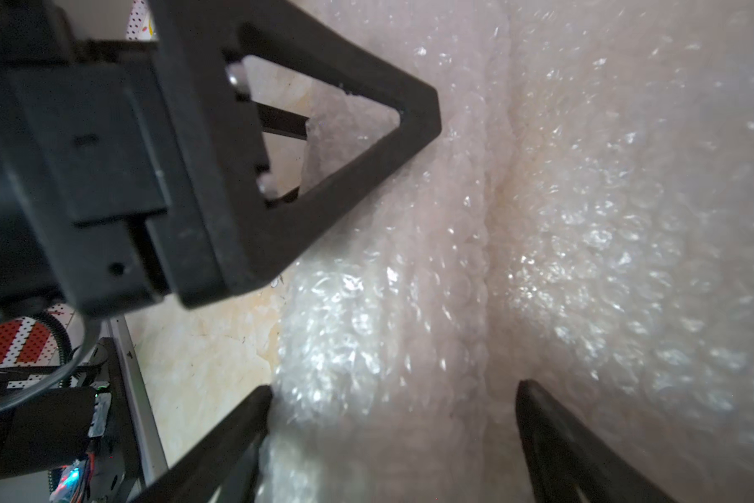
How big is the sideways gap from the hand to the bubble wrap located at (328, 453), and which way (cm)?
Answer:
2.0 cm left
